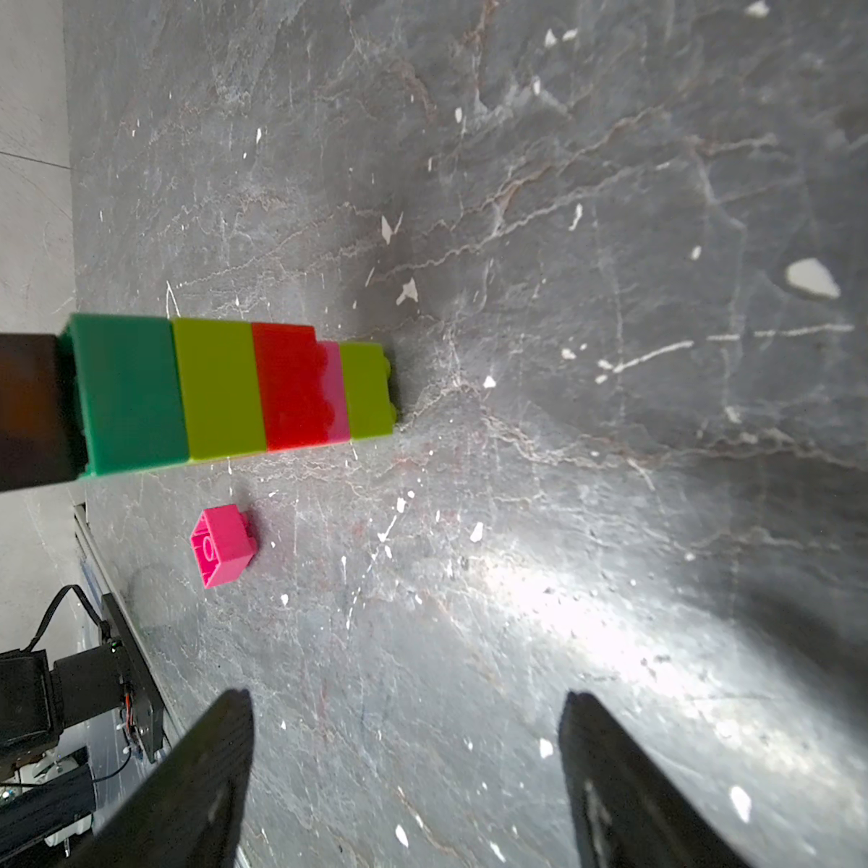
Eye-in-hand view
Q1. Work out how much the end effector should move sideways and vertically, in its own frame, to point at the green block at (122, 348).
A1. To center the green block at (122, 348) on the tool axis, the gripper moves 6.4 centimetres to the left and 5.7 centimetres up.

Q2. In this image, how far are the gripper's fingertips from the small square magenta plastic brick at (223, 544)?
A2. I estimate 19.9 centimetres.

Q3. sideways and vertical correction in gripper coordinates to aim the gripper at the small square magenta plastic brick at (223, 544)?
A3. You'd move 10.5 centimetres to the left and 7.9 centimetres down.

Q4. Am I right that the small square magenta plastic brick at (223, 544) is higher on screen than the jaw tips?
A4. Yes.

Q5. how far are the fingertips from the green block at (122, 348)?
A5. Approximately 9.4 centimetres.

